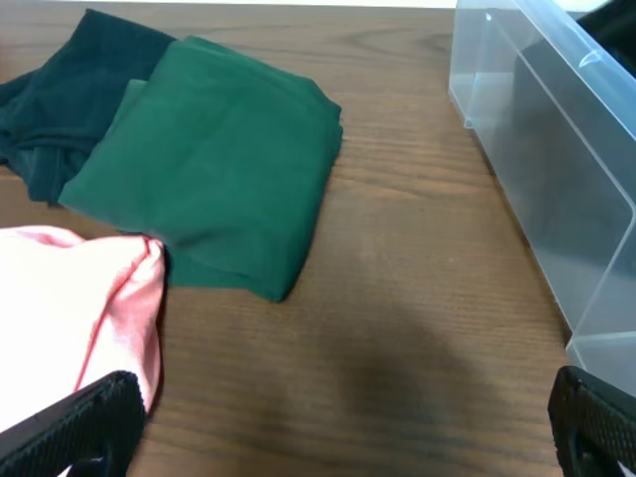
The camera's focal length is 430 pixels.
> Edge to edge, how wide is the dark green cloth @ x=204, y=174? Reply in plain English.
The width of the dark green cloth @ x=204, y=174 is 5 inches.
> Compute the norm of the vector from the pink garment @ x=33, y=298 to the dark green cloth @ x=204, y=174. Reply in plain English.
From the pink garment @ x=33, y=298 to the dark green cloth @ x=204, y=174 it is 4 inches.
